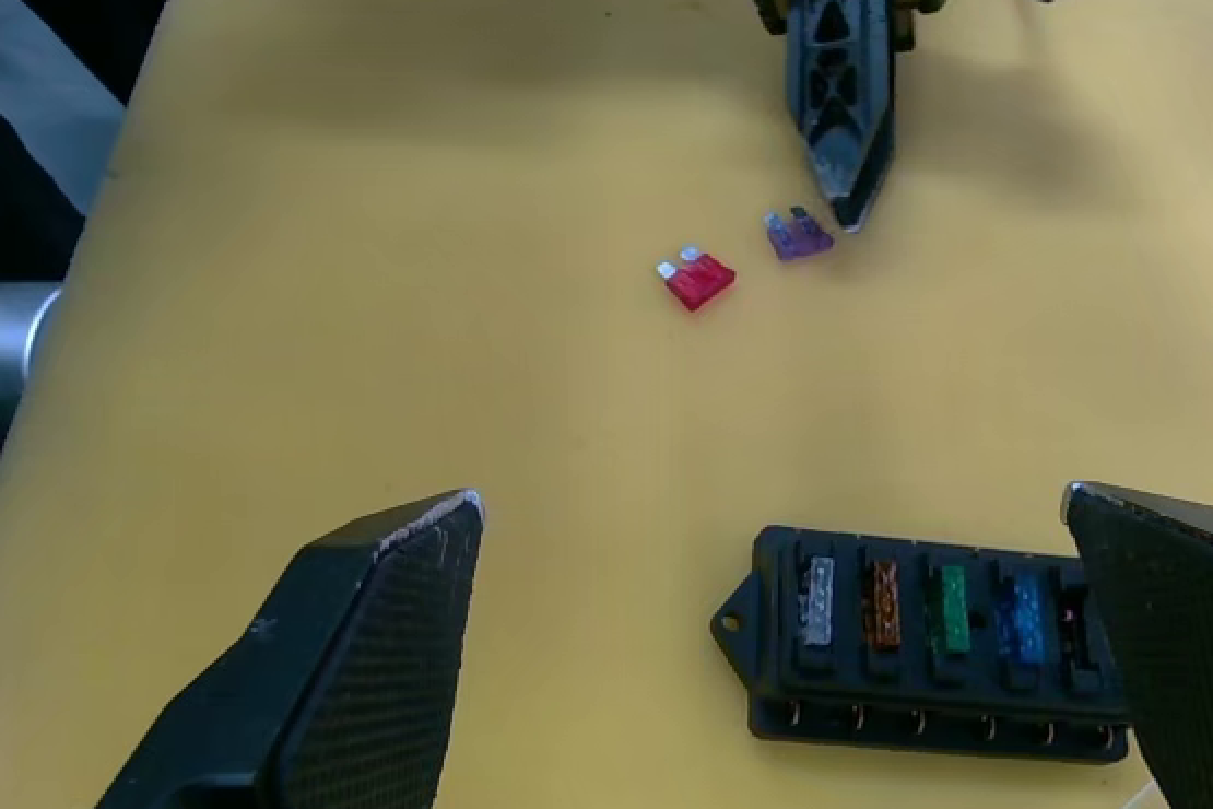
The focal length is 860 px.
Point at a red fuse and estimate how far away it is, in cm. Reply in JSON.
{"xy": [707, 274], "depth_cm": 25.8}
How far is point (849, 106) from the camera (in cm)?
26.6
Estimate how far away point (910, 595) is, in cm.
20.0
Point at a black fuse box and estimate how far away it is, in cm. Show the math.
Pixel: (857, 639)
Edge pixels: (914, 747), (930, 543)
Size in the image = sqrt((930 - 914)^2 + (747 - 543)^2) = 205 px
Real size: about 4.8 cm
Distance = focal length * real size / size in the image = 860 * 4.8 / 205 = 20.1 cm
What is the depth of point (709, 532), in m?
0.229
